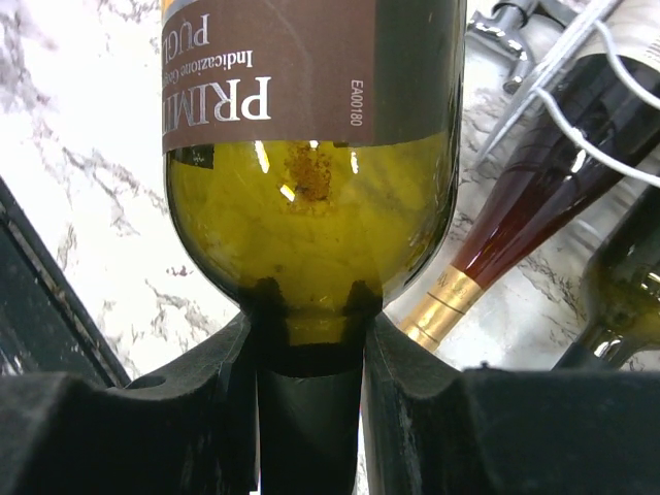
Seen from the camera, the spot at (383, 171) lies at a depth of 0.08 meters.
Of the pair the spot at (493, 331) and the spot at (42, 401), the one farther out is the spot at (493, 331).
The spot at (470, 56) appears at a camera distance of 0.33 meters.
In camera coordinates, the spot at (408, 184) has a depth of 0.08 meters.
The depth of the spot at (492, 329) is 0.31 meters.
